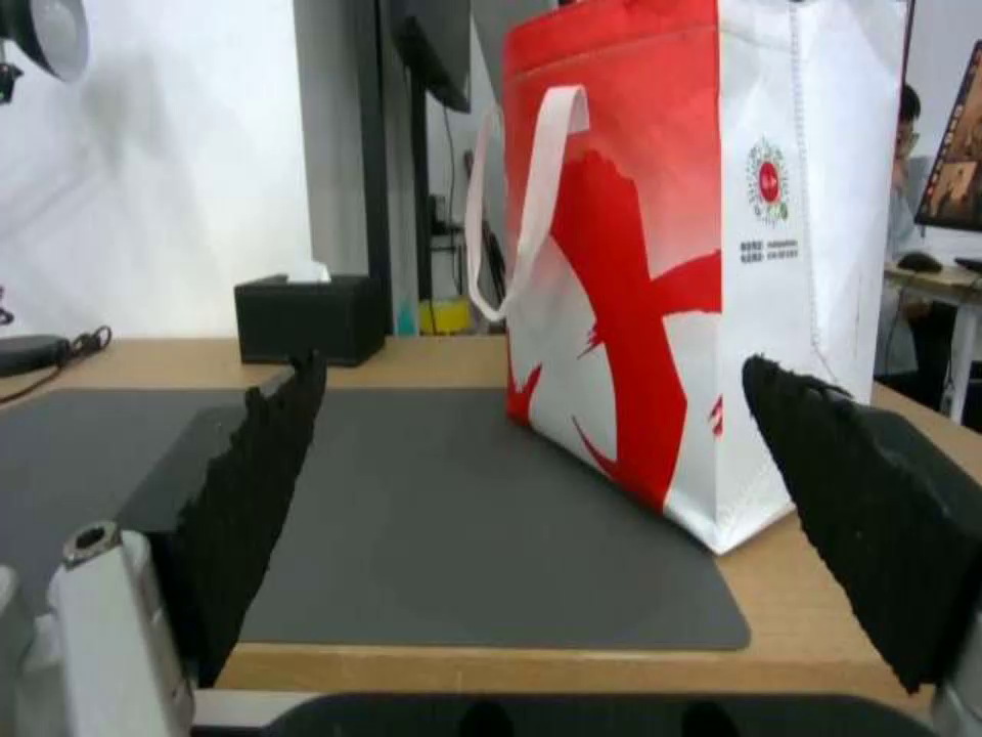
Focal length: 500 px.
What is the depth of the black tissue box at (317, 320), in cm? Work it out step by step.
True size ≈ 22.6 cm
Edge pixels: (237, 319), (384, 321)
Size in pixels = √((384 - 237)² + (321 - 319)²) = 147 px
Distance from the camera = focal length × true size / size in pixels = 500 × 22.6 / 147 = 76.9 cm
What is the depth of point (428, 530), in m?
0.396
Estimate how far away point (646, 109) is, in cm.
32.9
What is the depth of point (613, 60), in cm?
33.1
